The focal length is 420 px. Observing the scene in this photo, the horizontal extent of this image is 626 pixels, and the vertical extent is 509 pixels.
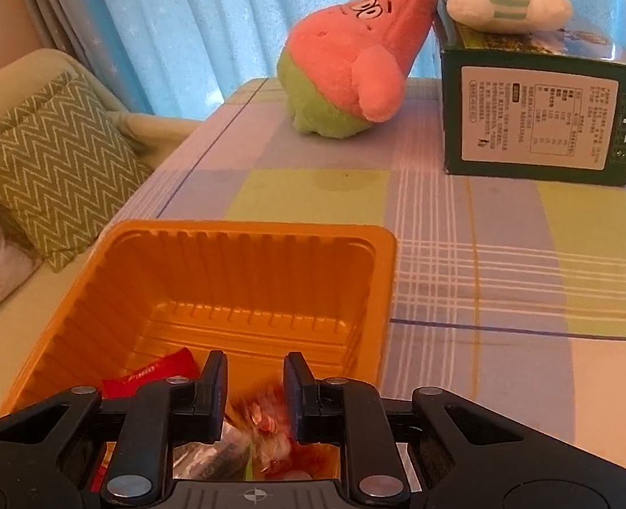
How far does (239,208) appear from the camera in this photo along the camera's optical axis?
41.3 cm

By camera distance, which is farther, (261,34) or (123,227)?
(261,34)

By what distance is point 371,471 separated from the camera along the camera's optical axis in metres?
0.06

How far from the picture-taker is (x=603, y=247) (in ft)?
1.01

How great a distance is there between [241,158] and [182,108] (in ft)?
2.70

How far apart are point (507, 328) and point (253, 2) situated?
0.80 metres

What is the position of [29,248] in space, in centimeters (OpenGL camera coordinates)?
(-72.2, 1.8, -93.0)

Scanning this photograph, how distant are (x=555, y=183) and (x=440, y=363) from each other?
9.24 inches

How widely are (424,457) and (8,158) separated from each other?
3.542ft

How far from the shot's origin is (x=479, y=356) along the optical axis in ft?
0.88

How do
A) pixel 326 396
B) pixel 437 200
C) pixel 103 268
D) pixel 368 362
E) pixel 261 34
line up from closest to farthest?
1. pixel 326 396
2. pixel 368 362
3. pixel 103 268
4. pixel 437 200
5. pixel 261 34

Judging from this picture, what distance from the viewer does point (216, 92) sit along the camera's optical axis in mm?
1100

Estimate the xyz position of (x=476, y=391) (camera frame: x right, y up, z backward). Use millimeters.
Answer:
(106, -85, -250)

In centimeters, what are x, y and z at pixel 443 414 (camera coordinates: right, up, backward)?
(2.7, -3.2, -8.1)

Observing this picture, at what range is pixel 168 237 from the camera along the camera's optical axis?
30.3cm

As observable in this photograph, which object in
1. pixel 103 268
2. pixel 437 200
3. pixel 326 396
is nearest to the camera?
pixel 326 396

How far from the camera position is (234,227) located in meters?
0.29

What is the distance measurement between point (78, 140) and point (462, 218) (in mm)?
937

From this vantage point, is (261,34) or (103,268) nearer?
(103,268)

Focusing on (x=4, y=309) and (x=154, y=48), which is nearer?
(x=4, y=309)

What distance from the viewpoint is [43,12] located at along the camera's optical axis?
3.471 ft

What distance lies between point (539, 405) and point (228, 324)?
8.97 inches

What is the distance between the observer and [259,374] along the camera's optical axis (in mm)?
283
